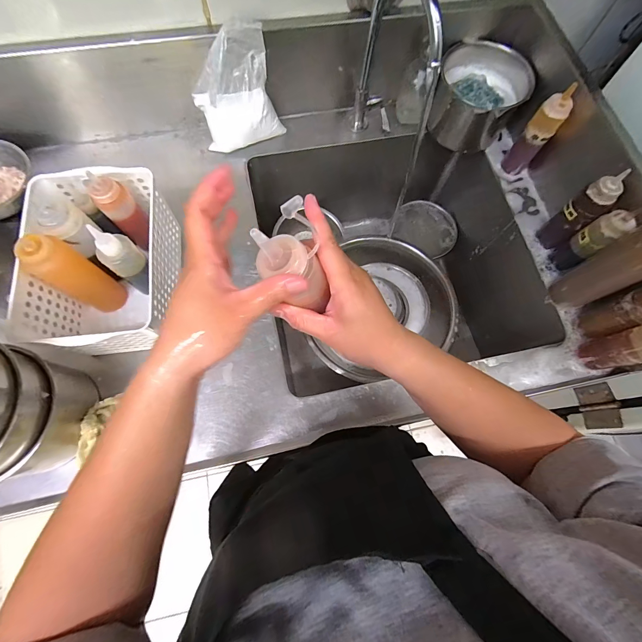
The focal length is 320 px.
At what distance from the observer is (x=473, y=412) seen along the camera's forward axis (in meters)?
0.30

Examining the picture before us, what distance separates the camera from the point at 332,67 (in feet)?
2.13

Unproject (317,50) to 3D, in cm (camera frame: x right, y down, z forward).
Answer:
(-0.7, -53.3, 63.1)

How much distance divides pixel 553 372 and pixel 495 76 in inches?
23.45

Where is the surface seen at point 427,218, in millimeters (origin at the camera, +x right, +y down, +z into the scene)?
(289, -279, 868)

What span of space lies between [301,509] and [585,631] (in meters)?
0.18

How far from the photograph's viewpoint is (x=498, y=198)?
687 mm

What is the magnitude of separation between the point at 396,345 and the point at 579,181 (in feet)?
1.84

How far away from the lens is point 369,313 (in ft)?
0.87

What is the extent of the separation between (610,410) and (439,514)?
668 millimetres

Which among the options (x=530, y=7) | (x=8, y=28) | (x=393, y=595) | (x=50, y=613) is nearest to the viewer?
(x=393, y=595)

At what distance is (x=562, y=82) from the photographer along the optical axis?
0.59 metres

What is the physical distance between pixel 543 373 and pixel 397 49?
0.69 metres

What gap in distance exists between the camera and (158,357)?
230 millimetres

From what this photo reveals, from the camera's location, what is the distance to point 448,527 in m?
0.21

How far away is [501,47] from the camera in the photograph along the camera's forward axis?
619 mm

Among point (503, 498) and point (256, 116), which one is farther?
point (256, 116)

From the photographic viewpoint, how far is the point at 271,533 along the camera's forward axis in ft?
0.80

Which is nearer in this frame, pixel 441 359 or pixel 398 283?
pixel 441 359

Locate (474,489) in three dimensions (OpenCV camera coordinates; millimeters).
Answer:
(114, 124, 237)

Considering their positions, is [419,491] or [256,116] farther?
[256,116]

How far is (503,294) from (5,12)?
4.151 ft

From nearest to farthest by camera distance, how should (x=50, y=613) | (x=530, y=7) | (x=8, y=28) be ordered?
(x=50, y=613) → (x=530, y=7) → (x=8, y=28)
